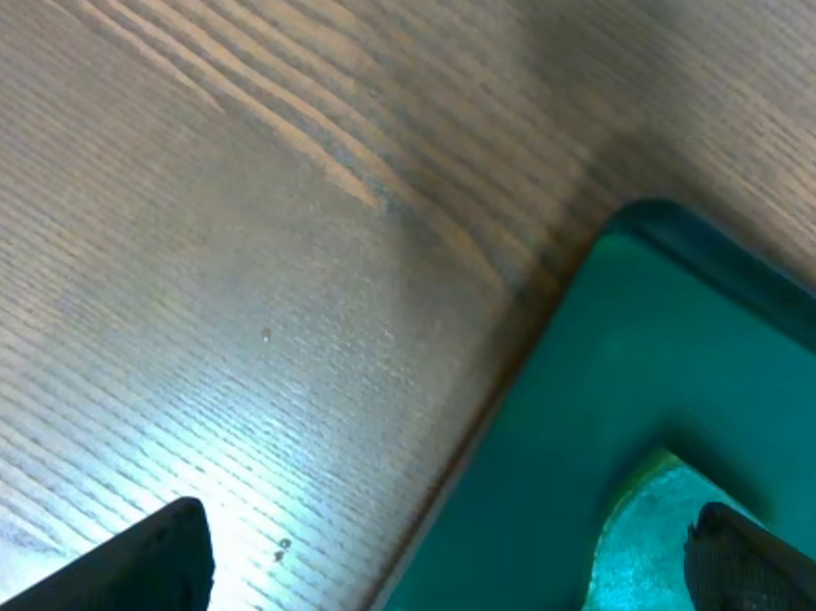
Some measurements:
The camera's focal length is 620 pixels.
1. How far does the hand need to go straight ahead to be even with the green tray at (451, 533)?
4.8in
